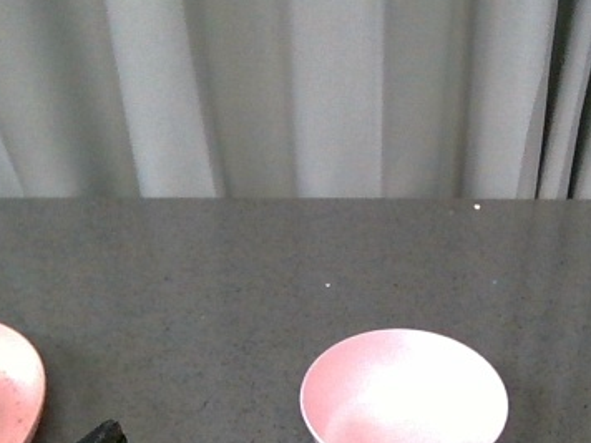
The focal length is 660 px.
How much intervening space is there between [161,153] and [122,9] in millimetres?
143

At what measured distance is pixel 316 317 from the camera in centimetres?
52.5

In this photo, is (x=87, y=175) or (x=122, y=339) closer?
(x=122, y=339)

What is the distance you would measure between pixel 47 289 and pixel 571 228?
1.625ft

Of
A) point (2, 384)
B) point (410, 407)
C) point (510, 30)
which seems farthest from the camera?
point (510, 30)

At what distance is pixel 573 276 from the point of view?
56.6 cm

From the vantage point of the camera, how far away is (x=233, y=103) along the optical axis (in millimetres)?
703

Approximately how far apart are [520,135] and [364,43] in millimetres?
178

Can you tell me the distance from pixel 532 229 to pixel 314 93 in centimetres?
25.4

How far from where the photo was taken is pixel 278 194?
2.442ft

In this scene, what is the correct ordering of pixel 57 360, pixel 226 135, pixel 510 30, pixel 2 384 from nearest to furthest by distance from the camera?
pixel 2 384, pixel 57 360, pixel 510 30, pixel 226 135

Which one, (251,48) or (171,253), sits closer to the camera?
(171,253)

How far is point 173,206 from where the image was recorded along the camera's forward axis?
710mm

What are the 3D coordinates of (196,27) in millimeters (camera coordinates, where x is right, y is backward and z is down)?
(-92, -654, -182)

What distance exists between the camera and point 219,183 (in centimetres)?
73.2

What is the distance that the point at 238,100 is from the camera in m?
0.70

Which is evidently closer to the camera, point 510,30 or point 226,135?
point 510,30

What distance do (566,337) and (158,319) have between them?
0.32 m

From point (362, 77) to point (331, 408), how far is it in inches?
13.75

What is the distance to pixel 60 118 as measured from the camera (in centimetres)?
71.2

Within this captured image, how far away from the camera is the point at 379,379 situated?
436 mm

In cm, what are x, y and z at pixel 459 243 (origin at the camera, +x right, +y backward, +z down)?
(15.6, -62.4, 2.1)

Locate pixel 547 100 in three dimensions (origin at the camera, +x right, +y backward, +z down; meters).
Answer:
(0.248, -0.650, -0.119)
